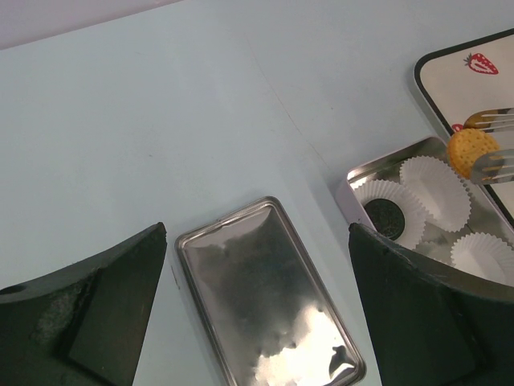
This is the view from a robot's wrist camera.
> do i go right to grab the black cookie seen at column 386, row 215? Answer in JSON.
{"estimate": true}
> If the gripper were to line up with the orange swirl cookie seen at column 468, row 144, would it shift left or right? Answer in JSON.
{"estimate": "right"}
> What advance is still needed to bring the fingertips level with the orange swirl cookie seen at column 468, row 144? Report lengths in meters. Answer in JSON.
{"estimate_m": 0.121}
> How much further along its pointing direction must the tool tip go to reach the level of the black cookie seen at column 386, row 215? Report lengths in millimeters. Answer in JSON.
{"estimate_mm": 109}
